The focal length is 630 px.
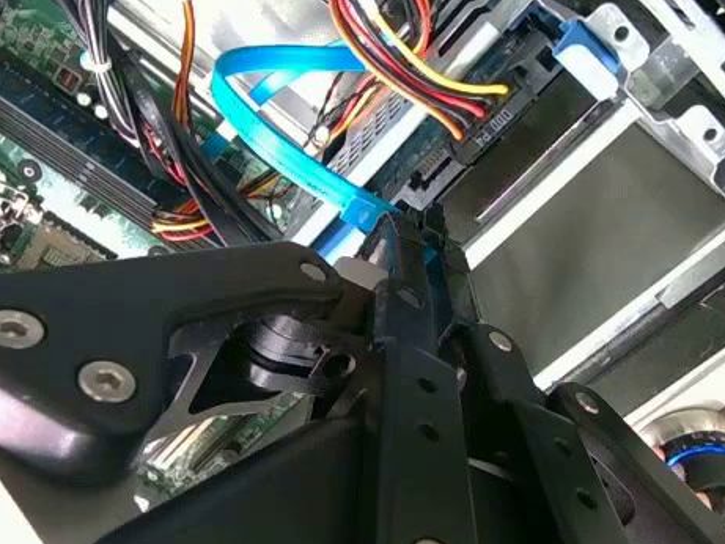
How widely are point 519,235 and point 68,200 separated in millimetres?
228

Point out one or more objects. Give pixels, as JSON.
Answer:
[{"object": "flat light-blue data cable", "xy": [280, 153]}]

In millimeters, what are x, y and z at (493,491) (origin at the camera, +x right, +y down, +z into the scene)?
(18, 31, 86)

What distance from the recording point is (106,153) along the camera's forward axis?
287 millimetres

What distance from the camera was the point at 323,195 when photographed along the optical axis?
0.552ft

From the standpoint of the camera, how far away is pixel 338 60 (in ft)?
0.66

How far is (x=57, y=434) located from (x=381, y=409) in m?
0.04

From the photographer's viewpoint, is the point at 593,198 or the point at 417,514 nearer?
the point at 417,514

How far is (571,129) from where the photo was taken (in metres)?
0.16

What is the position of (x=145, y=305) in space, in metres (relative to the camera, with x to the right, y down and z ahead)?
(-0.029, 0.005, 0.083)

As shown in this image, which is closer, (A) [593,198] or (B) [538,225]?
(A) [593,198]

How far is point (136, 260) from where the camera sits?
0.296 feet

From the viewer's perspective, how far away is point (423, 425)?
8.2cm

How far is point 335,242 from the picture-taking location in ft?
0.59

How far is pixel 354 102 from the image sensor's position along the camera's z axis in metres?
0.24

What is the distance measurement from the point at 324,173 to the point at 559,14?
0.07m

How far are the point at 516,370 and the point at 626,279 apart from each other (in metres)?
0.11

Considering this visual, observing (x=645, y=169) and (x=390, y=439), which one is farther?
(x=645, y=169)
